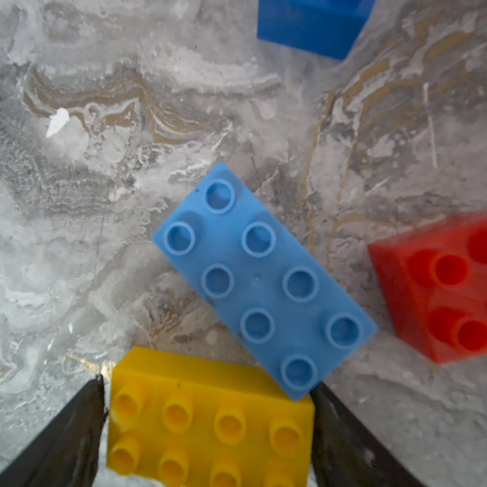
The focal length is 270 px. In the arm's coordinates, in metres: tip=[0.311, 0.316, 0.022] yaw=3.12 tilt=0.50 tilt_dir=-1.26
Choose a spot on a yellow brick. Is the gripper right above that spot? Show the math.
Yellow brick: pixel (208, 427)
Where the gripper would land: (206, 395)
Gap right in the picture ≈ 0.003 m
Gap up in the picture ≈ -0.001 m
Picture right, in the arm's axes = (cos(yaw), sin(yaw)) = (cos(3.12), sin(3.12)) = (-1.000, 0.022)
Picture up, in the arm's axes = (-sin(yaw), cos(yaw)) = (-0.022, -1.000)
Move = gap right × picture right + gap up × picture up = 0.003 × (-1.000, 0.022) + (-0.001) × (-0.022, -1.000) = (-0.003, 0.001) m
New position = tip + move = (0.311, 0.316) + (-0.003, 0.001) = (0.308, 0.317) m
Distance to move = √((-0.003)² + 0.001²) = 0.003 m
Lined up (within 0.02 m)? 0.003 < 0.02, so yes
